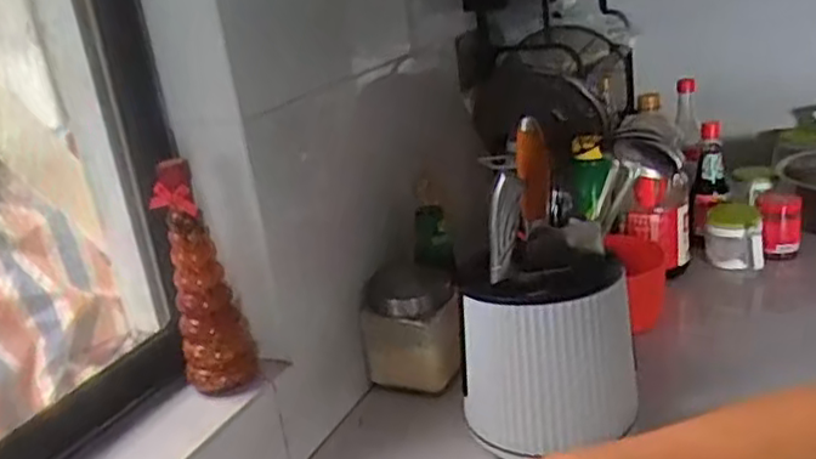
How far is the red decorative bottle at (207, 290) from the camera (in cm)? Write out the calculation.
Edge pixels: (177, 157), (228, 392)
Real size ~ 24.3 cm
Size in pixels = sqrt((228 - 177)**2 + (392 - 157)**2) = 240 px
Focal length ~ 770 px
Distance from the camera = focal length * real size / size in pixels = 770 * 24.3 / 240 = 78.0 cm
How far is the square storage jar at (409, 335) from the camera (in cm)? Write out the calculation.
Edge pixels: (409, 261), (410, 390)
Real size ~ 16.4 cm
Size in pixels = sqrt((410 - 409)**2 + (390 - 261)**2) = 129 px
Distance from the camera = focal length * real size / size in pixels = 770 * 16.4 / 129 = 97.9 cm
